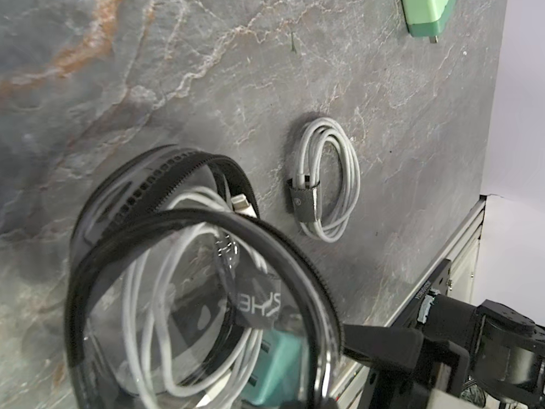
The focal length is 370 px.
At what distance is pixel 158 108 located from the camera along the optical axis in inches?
5.91

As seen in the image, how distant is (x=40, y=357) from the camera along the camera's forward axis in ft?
0.442

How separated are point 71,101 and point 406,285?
0.382m

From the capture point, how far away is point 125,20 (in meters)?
0.135

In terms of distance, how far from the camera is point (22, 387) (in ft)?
0.434

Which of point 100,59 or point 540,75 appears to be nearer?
point 100,59

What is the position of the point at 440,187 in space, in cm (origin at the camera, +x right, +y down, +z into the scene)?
(21.0, -1.9, 44.6)

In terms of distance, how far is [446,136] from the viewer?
0.429 metres

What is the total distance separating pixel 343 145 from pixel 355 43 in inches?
2.54

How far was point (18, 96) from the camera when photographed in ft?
0.382

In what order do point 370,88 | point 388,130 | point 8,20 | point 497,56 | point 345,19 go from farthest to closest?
point 497,56 → point 388,130 → point 370,88 → point 345,19 → point 8,20

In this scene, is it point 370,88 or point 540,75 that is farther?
point 540,75

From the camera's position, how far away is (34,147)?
0.400 feet

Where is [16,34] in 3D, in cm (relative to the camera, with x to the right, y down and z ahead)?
(-7.3, -4.6, 11.4)

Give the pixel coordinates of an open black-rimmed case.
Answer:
(87, 286)

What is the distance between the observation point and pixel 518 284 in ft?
2.258

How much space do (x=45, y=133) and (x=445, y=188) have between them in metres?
0.449

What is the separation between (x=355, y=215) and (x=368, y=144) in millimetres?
53
